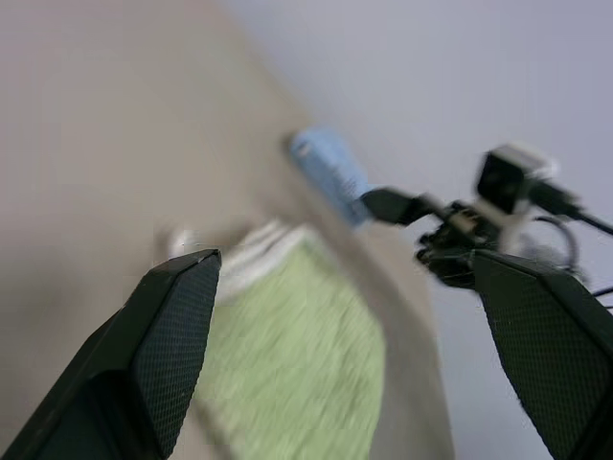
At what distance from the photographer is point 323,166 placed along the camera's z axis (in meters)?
0.470

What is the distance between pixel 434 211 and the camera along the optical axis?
0.307 m

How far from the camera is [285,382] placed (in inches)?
8.11

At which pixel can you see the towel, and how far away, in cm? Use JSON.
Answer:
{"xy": [296, 373], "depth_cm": 21.8}

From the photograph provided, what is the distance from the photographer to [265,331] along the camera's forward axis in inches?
8.47

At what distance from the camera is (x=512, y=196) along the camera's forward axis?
0.890 feet

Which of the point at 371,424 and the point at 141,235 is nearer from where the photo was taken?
the point at 141,235

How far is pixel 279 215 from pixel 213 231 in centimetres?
10.0

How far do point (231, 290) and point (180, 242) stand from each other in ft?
0.123

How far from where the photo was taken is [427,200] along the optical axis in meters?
0.313

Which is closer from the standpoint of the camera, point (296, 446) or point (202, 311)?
point (202, 311)

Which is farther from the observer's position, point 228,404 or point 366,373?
point 366,373

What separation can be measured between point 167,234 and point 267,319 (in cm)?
7.5

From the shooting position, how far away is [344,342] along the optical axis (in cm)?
28.2

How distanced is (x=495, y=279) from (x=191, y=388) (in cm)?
7.4

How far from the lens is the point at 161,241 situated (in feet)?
0.625

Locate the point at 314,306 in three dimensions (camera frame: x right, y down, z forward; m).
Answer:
(0.005, 0.054, 0.275)

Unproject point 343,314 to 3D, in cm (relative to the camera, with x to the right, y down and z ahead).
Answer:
(2.9, 6.6, 30.4)
